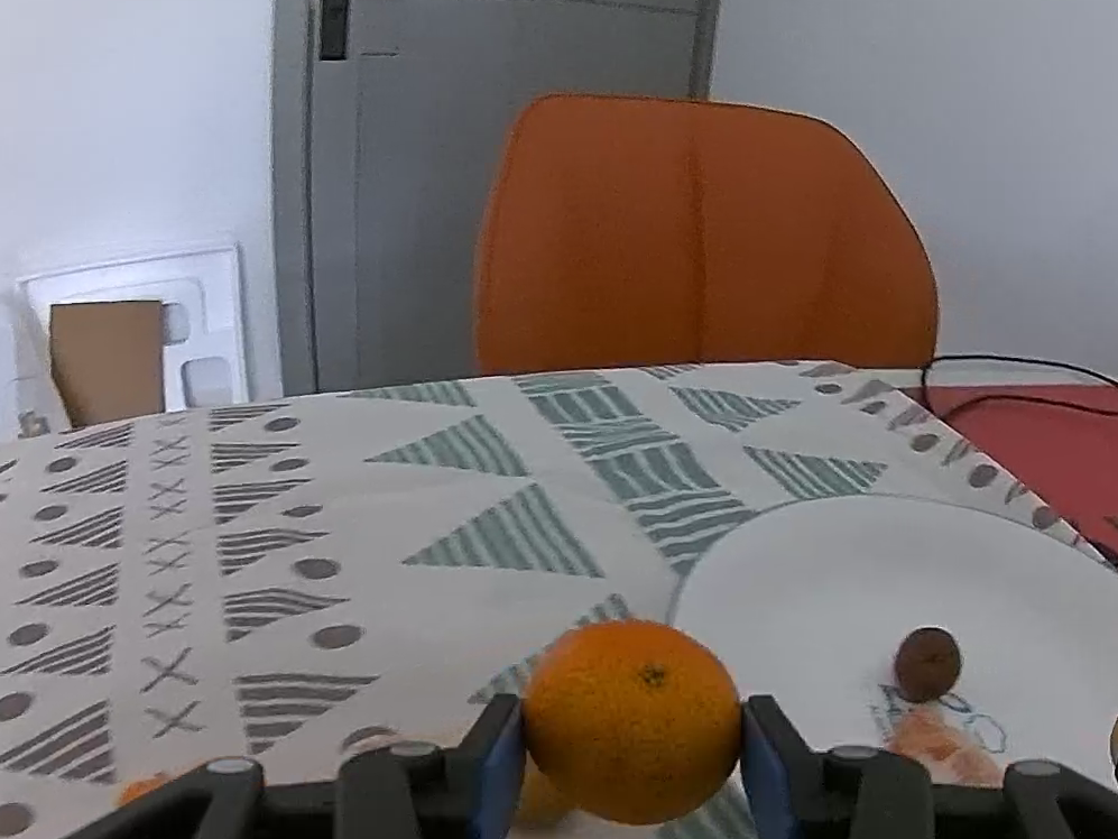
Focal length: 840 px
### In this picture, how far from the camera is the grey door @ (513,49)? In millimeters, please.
about 1436 mm

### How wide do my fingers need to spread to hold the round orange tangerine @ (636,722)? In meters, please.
about 0.036 m

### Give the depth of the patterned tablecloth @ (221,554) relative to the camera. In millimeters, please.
about 320 mm

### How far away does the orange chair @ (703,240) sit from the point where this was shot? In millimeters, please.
about 787 mm

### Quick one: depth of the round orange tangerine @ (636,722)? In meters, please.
about 0.132 m

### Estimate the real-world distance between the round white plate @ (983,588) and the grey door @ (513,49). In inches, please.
about 59.4 in

